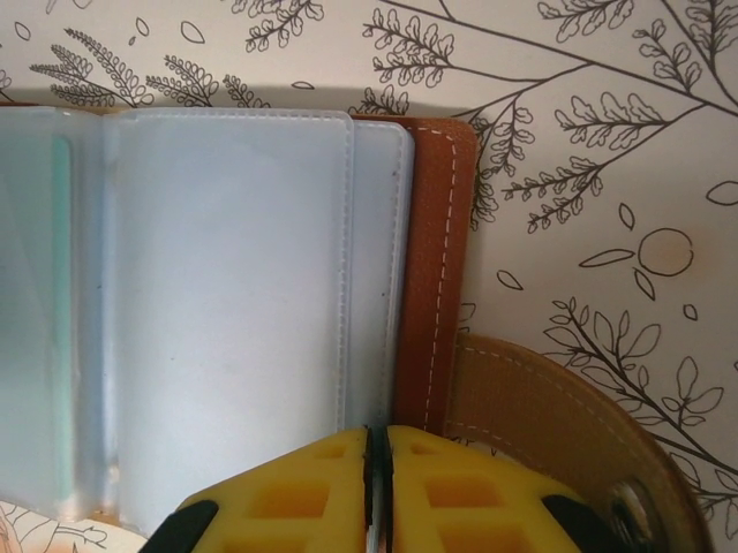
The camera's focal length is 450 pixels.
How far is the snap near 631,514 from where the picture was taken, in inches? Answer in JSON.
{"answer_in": 3.0}
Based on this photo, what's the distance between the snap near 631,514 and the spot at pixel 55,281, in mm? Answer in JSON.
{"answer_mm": 126}
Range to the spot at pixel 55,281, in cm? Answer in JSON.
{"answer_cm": 10.1}
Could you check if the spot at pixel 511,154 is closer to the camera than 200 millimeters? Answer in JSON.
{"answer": true}
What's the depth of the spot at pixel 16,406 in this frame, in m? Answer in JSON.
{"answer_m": 0.108}
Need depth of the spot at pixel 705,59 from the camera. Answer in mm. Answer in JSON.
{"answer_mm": 76}
